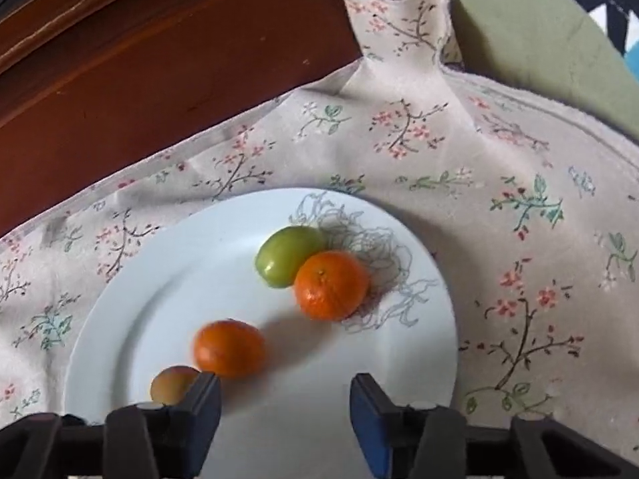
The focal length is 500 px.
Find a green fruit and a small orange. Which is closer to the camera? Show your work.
Green fruit: pixel (294, 244), depth ≈ 24.2 cm
Small orange: pixel (331, 283), depth ≈ 21.9 cm
Depths: 21.9 < 24.2
Closer: small orange
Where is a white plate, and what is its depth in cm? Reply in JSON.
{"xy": [283, 458], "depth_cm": 20.0}
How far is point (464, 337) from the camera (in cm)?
20.8
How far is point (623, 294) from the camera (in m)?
0.180
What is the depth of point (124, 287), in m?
0.289
